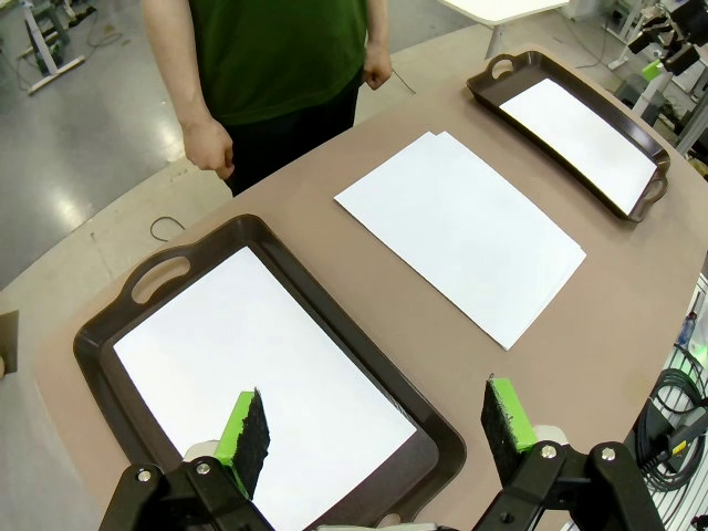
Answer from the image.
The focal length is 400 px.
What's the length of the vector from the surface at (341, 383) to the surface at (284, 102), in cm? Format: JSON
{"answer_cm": 47.8}
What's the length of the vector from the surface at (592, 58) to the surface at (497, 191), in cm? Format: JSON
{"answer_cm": 272.9}
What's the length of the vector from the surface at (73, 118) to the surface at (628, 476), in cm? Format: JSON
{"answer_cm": 252.7}
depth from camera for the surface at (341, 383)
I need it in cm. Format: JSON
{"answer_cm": 41.8}
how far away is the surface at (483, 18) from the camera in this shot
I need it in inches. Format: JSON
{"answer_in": 33.6}
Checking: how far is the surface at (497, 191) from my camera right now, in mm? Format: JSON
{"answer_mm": 556}
